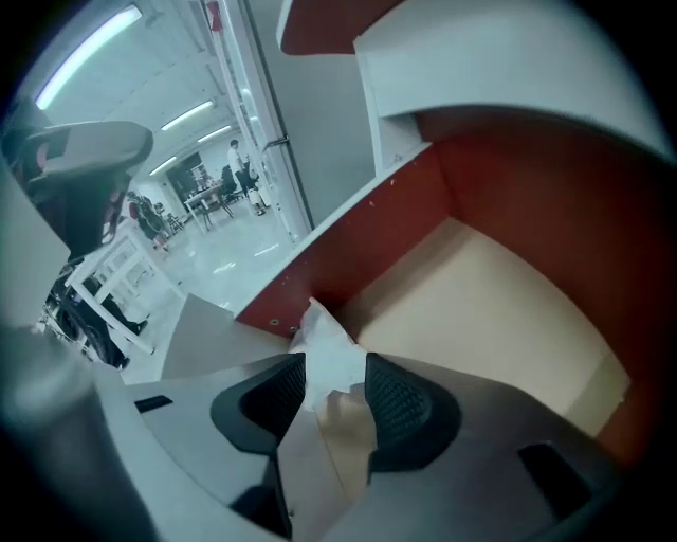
Of the two, the spot at pixel 333,201 and the spot at pixel 218,273, which is closest to the camera? Return JSON.
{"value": "spot at pixel 333,201"}
Of the two, the spot at pixel 239,230 and the spot at pixel 208,147, which is closest to the camera? Return JSON.
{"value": "spot at pixel 239,230"}
Of the two, the spot at pixel 209,204 and the spot at pixel 260,267, which is closest to the camera? Return JSON.
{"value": "spot at pixel 260,267"}
depth of the spot at pixel 241,222
Report lengths in m. Return JSON.
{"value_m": 2.25}
Length of the straight line joining the spot at pixel 209,204 and the spot at pixel 260,267? Report lengths in m. Return JSON.
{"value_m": 2.42}
How much distance lies between the spot at pixel 333,201 and the spot at pixel 239,230, point to point? Report lengths in m. Return JSON.
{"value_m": 2.07}
